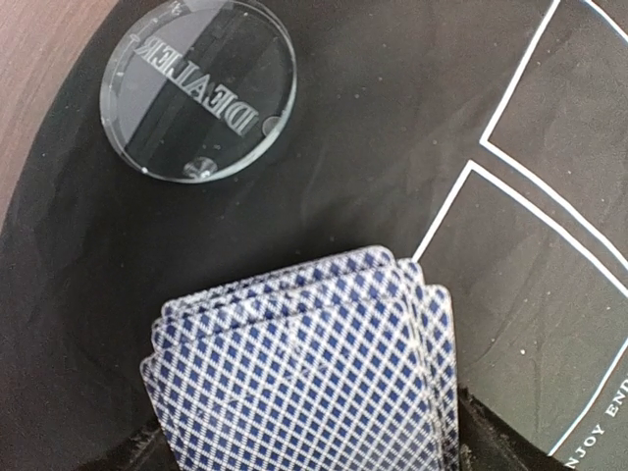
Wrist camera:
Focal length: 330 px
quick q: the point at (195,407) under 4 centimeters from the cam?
Nope
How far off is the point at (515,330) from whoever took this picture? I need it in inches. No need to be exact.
Approx. 3 inches
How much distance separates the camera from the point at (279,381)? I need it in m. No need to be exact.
Approx. 0.06 meters
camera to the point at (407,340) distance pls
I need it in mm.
Approx. 65 millimeters
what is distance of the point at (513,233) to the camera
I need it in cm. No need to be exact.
Approx. 9 centimeters
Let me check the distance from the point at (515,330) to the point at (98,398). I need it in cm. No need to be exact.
Approx. 15 centimeters
